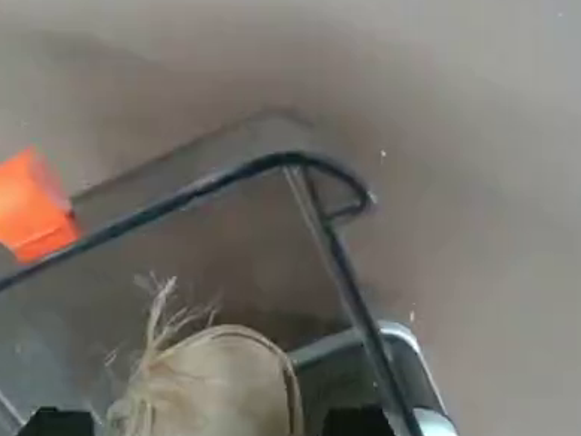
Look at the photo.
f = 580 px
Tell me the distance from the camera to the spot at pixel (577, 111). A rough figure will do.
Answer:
20 centimetres.
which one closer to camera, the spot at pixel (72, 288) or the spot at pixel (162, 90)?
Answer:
The spot at pixel (162, 90).
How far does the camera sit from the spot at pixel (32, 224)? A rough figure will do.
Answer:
11 centimetres.
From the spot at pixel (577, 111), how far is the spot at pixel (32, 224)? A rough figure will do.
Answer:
17 centimetres.
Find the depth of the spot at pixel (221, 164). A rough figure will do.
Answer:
19 centimetres.
